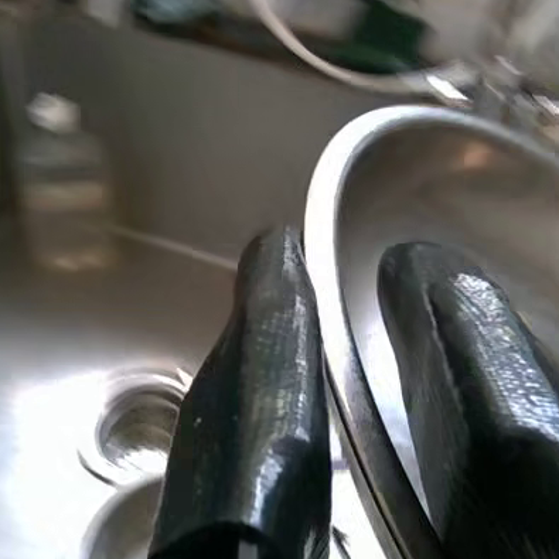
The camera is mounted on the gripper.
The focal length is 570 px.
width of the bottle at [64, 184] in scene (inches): 3.0
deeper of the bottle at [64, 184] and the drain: bottle
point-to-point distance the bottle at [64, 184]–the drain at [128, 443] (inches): 9.2
